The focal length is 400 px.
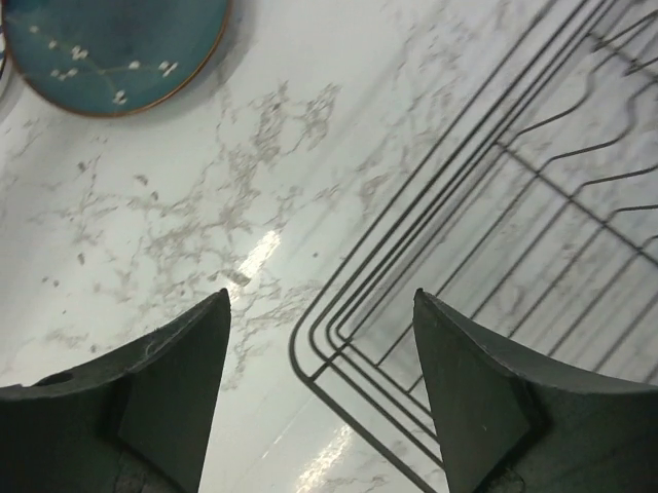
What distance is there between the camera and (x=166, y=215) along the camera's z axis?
358mm

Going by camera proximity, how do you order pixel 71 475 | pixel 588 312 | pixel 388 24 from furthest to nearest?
pixel 388 24 > pixel 588 312 > pixel 71 475

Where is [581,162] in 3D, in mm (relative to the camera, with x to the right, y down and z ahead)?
(204, -68, 320)

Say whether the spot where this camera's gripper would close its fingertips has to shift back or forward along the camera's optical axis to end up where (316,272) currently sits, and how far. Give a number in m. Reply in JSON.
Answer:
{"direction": "forward", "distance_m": 0.190}

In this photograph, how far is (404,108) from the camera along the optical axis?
13.37 inches

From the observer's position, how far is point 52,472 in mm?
58

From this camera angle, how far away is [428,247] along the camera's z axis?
1.081 ft

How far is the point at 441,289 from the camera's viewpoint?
326mm

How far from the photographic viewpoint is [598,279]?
1.025 feet

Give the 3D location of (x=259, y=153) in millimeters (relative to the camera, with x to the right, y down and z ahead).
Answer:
(-59, -82, 352)

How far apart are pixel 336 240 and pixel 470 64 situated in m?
0.19

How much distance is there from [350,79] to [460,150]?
4.42 inches

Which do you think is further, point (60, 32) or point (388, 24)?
point (60, 32)

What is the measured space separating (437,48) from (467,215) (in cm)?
14.5

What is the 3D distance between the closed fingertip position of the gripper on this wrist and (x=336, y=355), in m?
0.20

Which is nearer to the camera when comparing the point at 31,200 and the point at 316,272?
the point at 316,272

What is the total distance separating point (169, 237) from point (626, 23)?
0.42m

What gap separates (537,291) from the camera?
31.7 cm

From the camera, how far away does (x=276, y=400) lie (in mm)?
335

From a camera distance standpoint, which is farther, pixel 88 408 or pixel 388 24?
pixel 388 24

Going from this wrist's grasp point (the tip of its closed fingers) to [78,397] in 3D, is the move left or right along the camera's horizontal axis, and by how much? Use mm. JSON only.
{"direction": "left", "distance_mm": 35}

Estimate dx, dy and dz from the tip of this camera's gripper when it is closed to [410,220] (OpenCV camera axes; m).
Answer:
(0.071, -0.043, 0.184)

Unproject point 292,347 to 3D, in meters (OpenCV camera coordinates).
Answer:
(-0.029, 0.084, 0.337)

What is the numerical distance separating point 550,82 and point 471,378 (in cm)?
32.3

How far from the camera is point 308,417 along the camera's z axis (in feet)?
1.09

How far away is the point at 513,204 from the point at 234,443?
0.30 metres

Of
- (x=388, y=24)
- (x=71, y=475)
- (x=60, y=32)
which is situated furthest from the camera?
(x=60, y=32)
